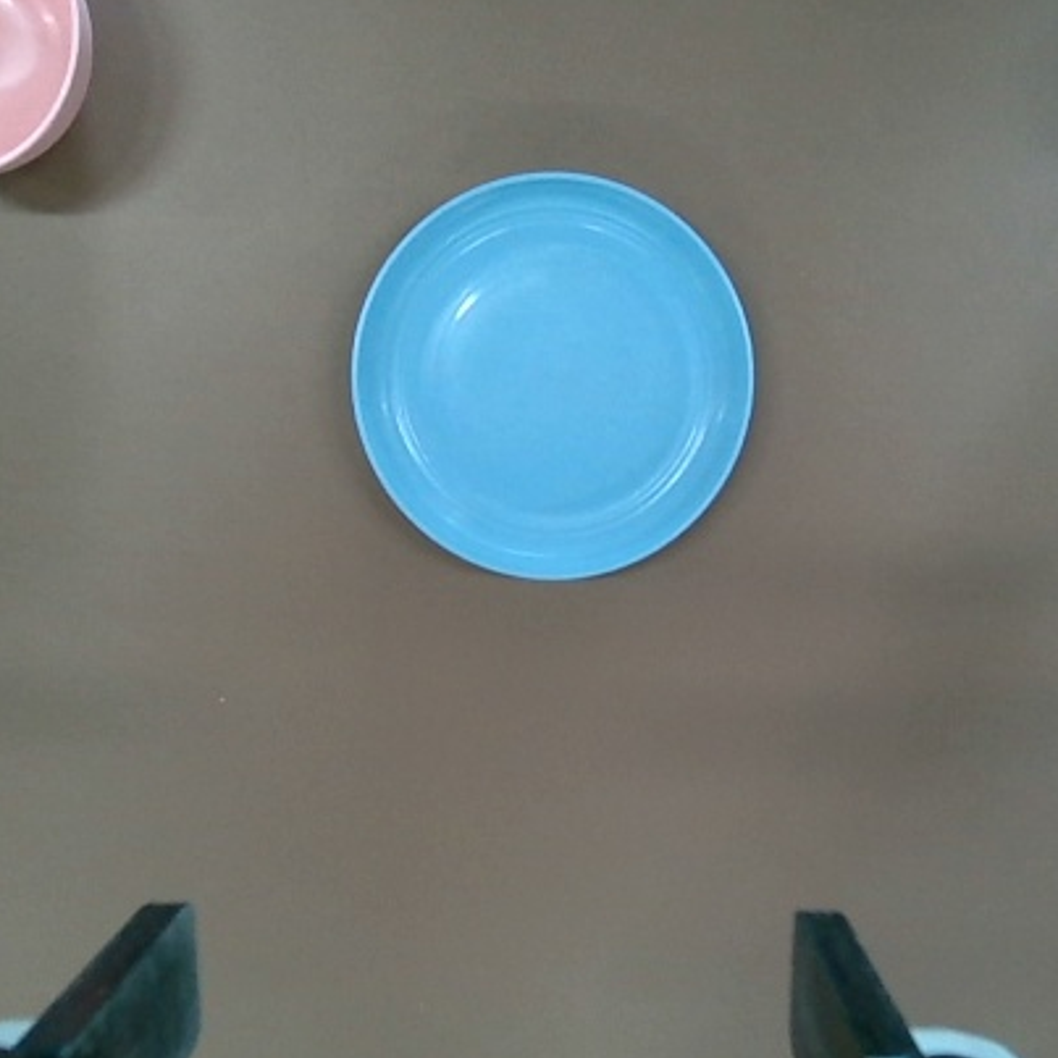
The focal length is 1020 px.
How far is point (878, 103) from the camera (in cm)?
49.8
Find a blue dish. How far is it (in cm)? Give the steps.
Location: (552, 374)
Endpoints: (553, 174), (553, 578)
Span in pixels = 578 - 174 = 404 px
Actual span ≈ 20.1 cm
Depth = focal length * actual span / span in pixels = 1020 * 20.1 / 404 = 50.7 cm
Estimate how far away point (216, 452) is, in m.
0.532
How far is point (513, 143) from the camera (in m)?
0.501
